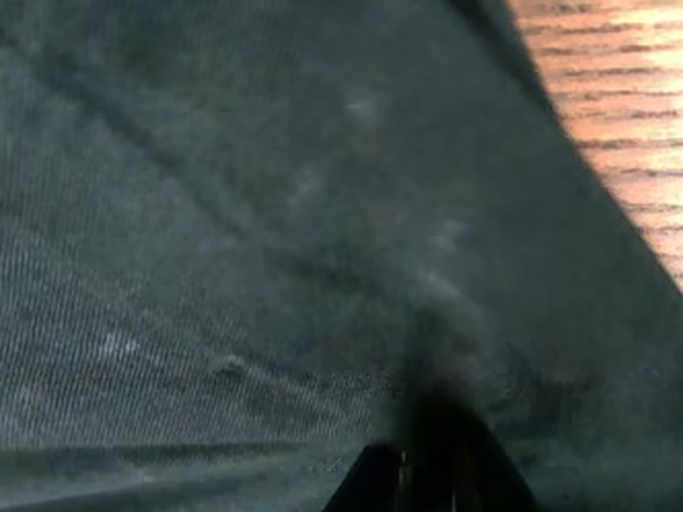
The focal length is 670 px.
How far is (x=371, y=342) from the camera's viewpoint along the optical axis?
8.7 centimetres

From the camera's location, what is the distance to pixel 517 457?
0.095 m

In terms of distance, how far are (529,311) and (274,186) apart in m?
0.034

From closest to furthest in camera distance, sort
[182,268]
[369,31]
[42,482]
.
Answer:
[369,31]
[182,268]
[42,482]

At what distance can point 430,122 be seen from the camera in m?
0.069

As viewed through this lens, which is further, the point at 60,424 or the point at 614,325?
the point at 60,424

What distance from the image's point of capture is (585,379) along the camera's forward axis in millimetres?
86

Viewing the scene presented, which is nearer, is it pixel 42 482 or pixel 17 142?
pixel 17 142

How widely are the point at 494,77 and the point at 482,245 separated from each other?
2.1cm

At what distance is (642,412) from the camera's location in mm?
88

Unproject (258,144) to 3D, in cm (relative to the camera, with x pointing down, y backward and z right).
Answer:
(-1.2, -7.4, -0.9)

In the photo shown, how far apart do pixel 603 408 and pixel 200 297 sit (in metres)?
0.055

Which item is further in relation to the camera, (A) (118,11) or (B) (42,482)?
(B) (42,482)

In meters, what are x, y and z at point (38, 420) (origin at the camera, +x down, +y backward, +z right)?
(0.023, -0.102, -0.042)

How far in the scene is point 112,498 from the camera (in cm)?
11.3

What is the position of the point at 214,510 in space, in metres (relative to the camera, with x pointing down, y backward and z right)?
(0.040, -0.112, -0.019)

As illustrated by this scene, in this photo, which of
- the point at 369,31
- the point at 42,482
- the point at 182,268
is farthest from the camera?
the point at 42,482

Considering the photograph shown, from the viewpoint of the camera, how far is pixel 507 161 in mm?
70

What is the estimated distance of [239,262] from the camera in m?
0.083

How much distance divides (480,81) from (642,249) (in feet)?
0.096

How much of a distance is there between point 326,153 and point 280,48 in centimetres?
1.2

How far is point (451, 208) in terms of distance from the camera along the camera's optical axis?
75 millimetres
